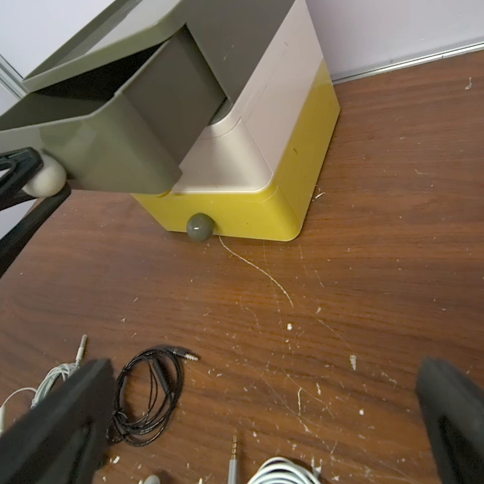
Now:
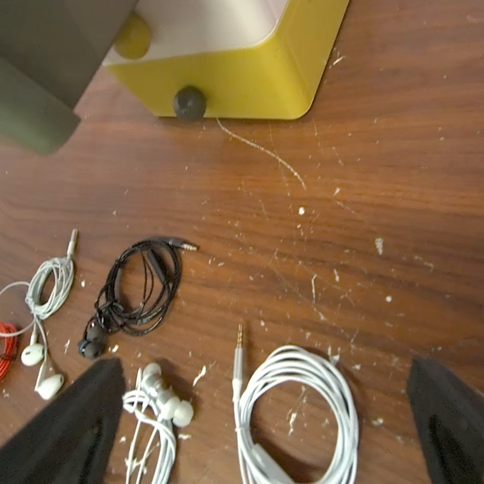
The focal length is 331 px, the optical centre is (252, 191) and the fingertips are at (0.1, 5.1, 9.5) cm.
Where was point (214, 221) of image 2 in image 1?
[214, 333]
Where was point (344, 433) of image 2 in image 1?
out of view
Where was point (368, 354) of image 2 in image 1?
[345, 466]
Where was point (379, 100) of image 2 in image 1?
[352, 232]
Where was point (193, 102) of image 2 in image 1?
[203, 226]
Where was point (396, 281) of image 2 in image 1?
[367, 396]
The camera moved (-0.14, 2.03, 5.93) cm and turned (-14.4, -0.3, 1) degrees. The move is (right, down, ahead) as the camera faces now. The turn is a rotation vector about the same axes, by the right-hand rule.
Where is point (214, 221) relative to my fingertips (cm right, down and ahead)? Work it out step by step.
Same point in image 1: (214, 333)
Lens distortion: small, but non-square pixels can throw off triangulation
Estimated depth ~ 27.0 cm
Right of the camera = (x - centre x) * depth / focal length = (214 - 252) * 27.0 / 331 = -3.1 cm
Down from the camera = (y - centre y) * depth / focal length = (221 - 191) * 27.0 / 331 = 2.4 cm
From the fingertips = (right, down, depth) - fingertips = (-3.1, 2.4, 27.0) - (0.1, 5.1, 9.5) = (-3.2, -2.7, 17.5) cm
Between the fingers? no
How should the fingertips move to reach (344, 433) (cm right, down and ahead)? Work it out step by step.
Same point in image 1: out of view, so can't triangulate
Estimated depth ~ 16.3 cm
Right of the camera ~ 4.5 cm
Down from the camera ~ 11.2 cm
From the fingertips = (right, down, depth) - fingertips = (4.5, 11.2, 16.3) - (0.1, 5.1, 9.5) = (4.4, 6.1, 6.8) cm
Between the fingers? no
